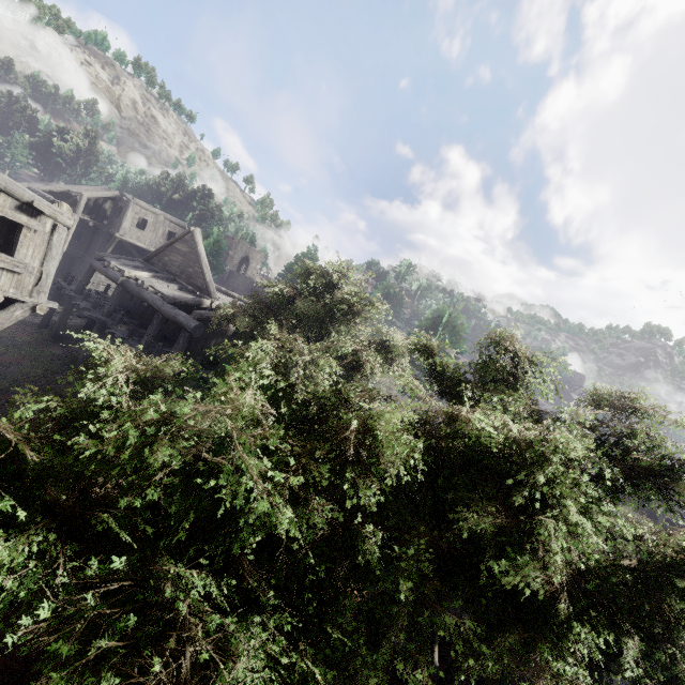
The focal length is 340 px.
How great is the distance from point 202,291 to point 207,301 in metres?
1.24

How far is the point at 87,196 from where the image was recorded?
84.1 ft

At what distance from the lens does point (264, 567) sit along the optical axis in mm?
4133

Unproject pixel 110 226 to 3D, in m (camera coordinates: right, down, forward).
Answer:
(-18.39, -9.22, 27.19)

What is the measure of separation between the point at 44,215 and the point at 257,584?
11.5 meters

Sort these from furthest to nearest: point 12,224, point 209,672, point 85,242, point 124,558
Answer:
point 85,242, point 12,224, point 124,558, point 209,672

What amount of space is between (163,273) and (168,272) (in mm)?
471

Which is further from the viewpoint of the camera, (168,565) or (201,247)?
(201,247)

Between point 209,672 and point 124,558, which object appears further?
point 124,558

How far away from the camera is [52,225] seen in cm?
995

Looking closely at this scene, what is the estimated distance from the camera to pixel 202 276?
18.2 m

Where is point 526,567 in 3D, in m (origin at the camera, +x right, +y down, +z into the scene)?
(2.15, 2.64, 4.01)

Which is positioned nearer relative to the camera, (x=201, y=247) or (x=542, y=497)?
(x=542, y=497)

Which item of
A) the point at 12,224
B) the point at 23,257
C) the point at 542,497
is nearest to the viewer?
the point at 542,497

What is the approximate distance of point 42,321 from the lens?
21.4 metres

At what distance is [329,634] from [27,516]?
3193 mm

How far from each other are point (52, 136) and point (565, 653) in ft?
260

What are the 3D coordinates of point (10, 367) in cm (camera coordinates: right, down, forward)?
(-1571, 119, 1619)

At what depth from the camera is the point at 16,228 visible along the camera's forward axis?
1261 centimetres

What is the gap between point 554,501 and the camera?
437 centimetres

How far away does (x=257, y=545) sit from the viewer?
4.46 meters

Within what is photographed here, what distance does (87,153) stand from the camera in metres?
56.0

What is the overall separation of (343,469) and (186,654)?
1.94 meters
